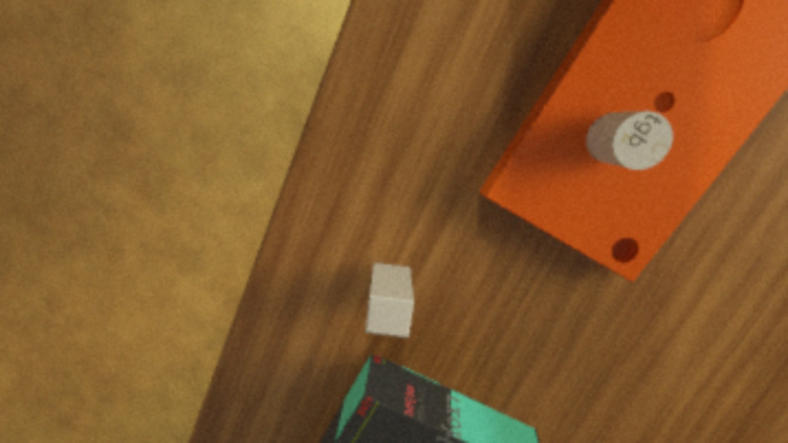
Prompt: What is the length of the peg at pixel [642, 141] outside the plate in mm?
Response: 32 mm

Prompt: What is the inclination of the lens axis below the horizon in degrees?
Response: 78°

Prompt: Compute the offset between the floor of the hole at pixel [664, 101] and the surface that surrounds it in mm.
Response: 5 mm

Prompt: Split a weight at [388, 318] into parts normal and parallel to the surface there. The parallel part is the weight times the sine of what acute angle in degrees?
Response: 0°

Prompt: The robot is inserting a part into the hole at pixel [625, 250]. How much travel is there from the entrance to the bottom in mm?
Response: 9 mm

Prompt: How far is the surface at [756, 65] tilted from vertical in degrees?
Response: 90°

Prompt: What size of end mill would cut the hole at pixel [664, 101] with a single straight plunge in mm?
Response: 9 mm

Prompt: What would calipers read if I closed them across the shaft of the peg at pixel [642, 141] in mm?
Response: 24 mm

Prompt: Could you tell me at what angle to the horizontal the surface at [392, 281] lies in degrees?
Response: 90°

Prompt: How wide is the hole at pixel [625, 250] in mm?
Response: 14 mm

